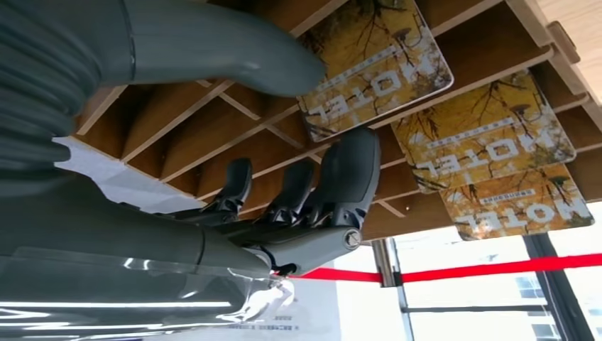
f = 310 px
Q: How far off is pixel (324, 82) from whoever took this picture?
[A] 100 millimetres
[B] 308 millimetres
[C] 57 millimetres
[D] 175 millimetres
A: [A] 100 millimetres
Q: What's the camera depth reading for pixel (325, 74)?
[A] 19 millimetres
[B] 99 millimetres
[C] 33 millimetres
[D] 57 millimetres
A: [B] 99 millimetres
